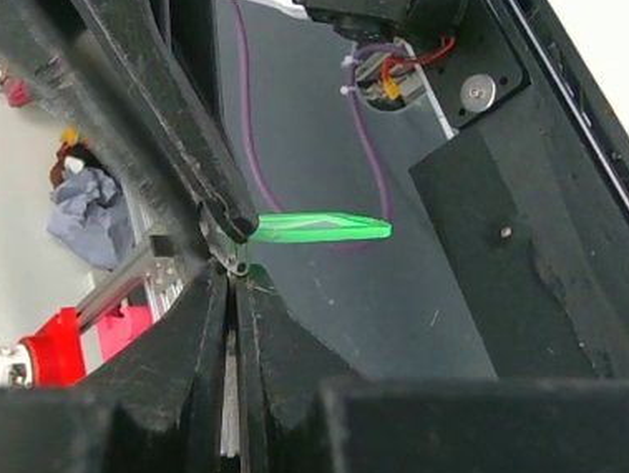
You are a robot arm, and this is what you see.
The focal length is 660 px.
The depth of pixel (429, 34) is 19.9in.
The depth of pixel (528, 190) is 19.1in.
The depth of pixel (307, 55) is 25.8in.
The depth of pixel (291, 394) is 3.0in.
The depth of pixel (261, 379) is 3.2in.
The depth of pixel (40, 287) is 92.0in.
